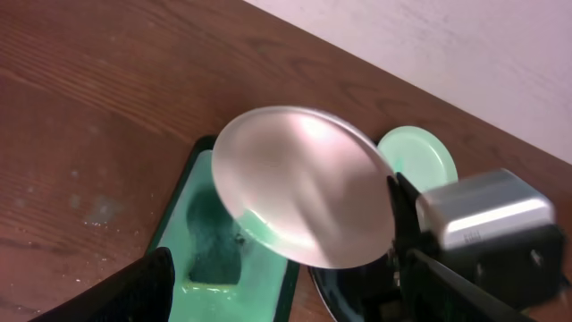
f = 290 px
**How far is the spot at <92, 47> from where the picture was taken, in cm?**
44.0

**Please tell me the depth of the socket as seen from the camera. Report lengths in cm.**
Socket not visible.

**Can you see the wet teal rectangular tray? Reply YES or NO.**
YES.

